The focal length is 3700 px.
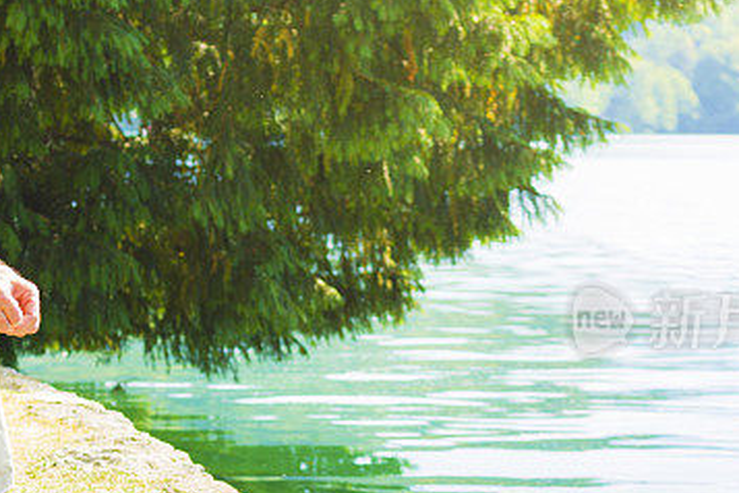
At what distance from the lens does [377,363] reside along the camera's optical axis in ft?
125

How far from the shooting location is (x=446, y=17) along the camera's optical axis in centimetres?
2236

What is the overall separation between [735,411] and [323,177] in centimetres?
716

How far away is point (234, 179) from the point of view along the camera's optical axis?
79.9 feet

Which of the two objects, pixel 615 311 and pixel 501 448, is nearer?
pixel 501 448

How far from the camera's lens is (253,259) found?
25681 millimetres

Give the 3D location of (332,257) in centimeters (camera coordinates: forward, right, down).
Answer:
(2929, -29, 9)

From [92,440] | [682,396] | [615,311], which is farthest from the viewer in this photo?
[615,311]

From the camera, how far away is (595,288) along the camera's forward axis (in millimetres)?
61730

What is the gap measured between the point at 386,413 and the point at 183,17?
705 centimetres

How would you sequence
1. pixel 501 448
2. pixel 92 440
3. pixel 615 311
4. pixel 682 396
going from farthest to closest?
pixel 615 311
pixel 682 396
pixel 501 448
pixel 92 440

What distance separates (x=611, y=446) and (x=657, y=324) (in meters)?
22.1

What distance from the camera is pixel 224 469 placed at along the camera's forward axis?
79.8 feet

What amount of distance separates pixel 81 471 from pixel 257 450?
42.0ft

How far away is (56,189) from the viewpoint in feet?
77.8

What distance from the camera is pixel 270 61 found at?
79.0 ft

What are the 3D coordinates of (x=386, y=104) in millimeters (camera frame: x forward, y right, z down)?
(23379, 104, -895)

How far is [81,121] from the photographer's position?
2409cm

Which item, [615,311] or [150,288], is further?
[615,311]

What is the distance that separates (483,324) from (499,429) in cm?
1978

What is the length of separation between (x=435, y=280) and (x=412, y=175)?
40074 millimetres

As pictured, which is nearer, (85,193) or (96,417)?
(96,417)

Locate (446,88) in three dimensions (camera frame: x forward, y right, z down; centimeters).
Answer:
(2500, 52, -107)
